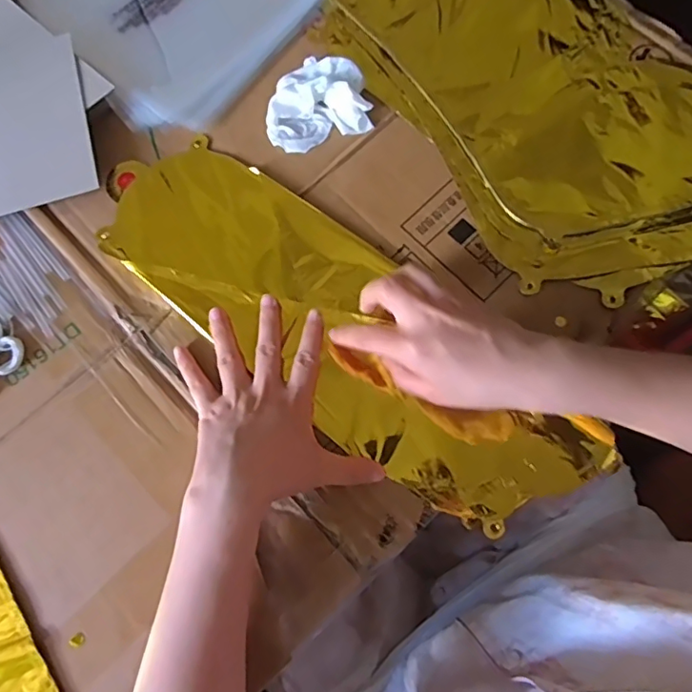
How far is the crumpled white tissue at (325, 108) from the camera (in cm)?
45.8
